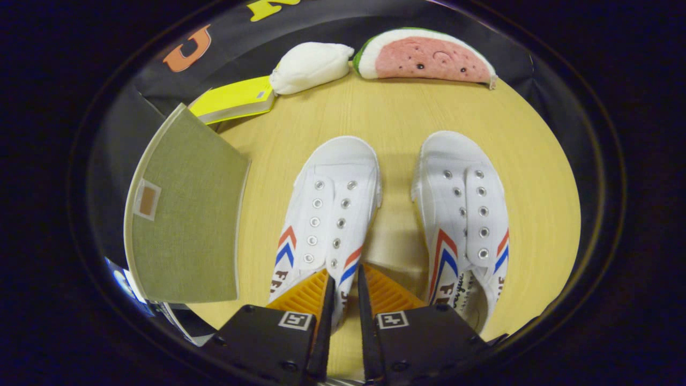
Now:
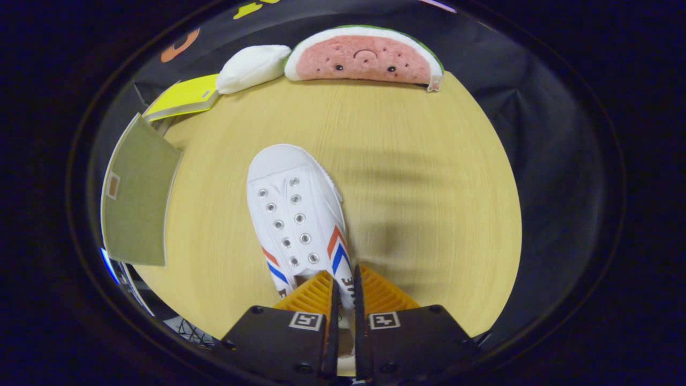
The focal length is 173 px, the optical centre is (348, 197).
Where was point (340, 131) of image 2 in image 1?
[452, 127]
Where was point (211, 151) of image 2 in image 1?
[294, 151]
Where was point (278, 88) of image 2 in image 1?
[349, 87]
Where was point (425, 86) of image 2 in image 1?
[487, 84]
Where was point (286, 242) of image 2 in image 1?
[481, 233]
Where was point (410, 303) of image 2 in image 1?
on the gripper
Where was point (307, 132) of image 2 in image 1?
[422, 127]
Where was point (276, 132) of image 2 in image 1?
[385, 127]
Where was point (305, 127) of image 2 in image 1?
[417, 122]
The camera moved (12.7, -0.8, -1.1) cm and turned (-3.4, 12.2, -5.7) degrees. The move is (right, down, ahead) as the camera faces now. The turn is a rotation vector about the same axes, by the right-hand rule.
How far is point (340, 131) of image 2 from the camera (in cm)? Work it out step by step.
In image 1: (452, 127)
Lens distortion: too large to triangulate
Depth by eye ≈ 22.3 cm
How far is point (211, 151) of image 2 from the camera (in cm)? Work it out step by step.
In image 1: (294, 151)
Lens distortion: too large to triangulate
Depth by eye ≈ 22.7 cm
